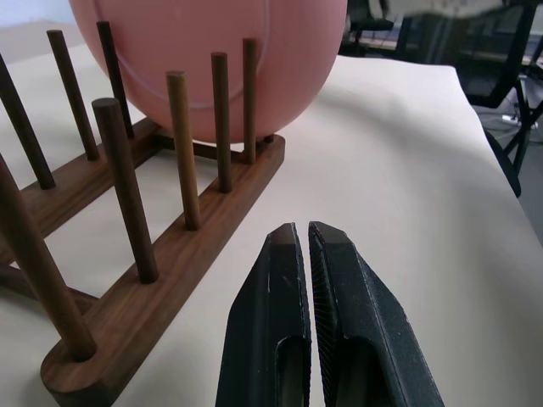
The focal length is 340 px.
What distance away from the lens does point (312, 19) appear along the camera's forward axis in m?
0.179

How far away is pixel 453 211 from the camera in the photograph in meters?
0.228

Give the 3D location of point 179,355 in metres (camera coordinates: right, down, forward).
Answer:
(-0.037, 0.062, 0.135)

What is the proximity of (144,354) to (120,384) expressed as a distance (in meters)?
0.014

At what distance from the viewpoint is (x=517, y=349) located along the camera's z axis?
0.145 metres

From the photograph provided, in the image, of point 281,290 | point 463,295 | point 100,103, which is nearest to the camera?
point 281,290

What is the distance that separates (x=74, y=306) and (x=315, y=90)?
0.584ft

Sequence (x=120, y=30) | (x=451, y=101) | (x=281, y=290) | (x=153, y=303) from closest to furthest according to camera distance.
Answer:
(x=281, y=290) < (x=153, y=303) < (x=120, y=30) < (x=451, y=101)

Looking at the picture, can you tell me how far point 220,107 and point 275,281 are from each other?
0.122 m

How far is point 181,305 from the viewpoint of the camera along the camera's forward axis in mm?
152

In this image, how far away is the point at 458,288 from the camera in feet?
0.565

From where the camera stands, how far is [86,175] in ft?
0.694

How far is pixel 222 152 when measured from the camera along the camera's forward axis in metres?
0.185

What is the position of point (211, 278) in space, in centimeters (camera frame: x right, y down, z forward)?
(-3.0, 3.7, 16.9)

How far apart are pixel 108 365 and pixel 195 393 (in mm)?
33

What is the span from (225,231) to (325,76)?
0.116m

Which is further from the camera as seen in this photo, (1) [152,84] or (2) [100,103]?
(1) [152,84]

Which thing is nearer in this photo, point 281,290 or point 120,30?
point 281,290

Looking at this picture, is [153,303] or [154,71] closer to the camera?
[153,303]

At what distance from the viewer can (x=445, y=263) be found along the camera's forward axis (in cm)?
18.7

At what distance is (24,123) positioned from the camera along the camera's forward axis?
6.82 inches

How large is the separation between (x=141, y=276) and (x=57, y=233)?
8.7 cm

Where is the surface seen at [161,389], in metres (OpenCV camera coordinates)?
(-0.041, 0.069, 0.124)
